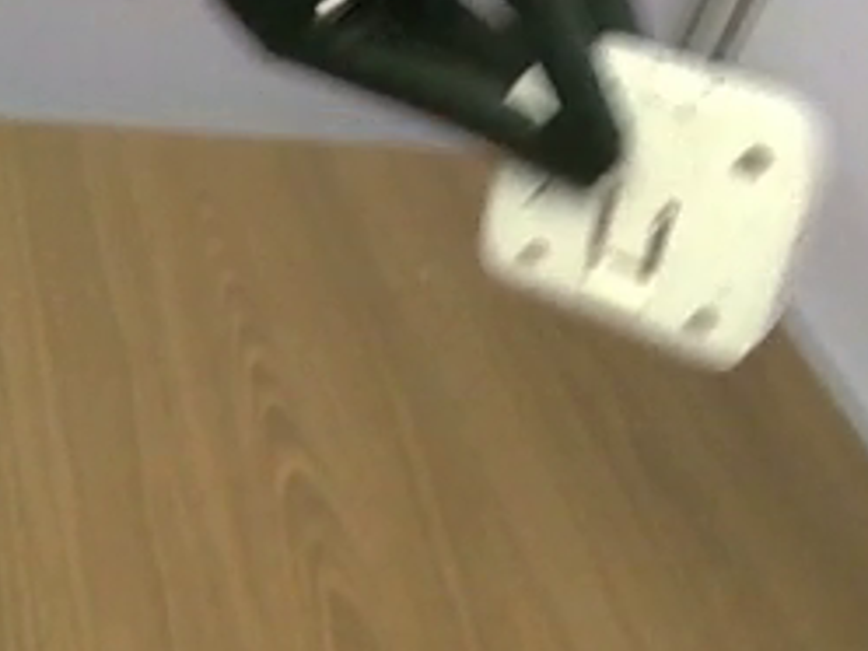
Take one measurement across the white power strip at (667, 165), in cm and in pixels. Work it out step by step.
True size ≈ 5.7 cm
Edge pixels: (610, 324), (704, 64)
Size in the image = √((704 − 610)² + (324 − 64)²) = 276 px
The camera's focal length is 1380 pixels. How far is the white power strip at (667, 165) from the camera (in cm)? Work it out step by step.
Depth = focal length × true size ÷ size in the image = 1380 × 5.7 ÷ 276 = 28.5 cm
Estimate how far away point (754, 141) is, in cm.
26.2
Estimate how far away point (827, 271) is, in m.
0.713
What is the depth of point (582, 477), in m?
0.575
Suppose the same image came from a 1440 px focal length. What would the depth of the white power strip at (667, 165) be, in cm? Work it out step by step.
Depth = focal length × true size ÷ size in the image = 1440 × 5.7 ÷ 276 = 29.7 cm
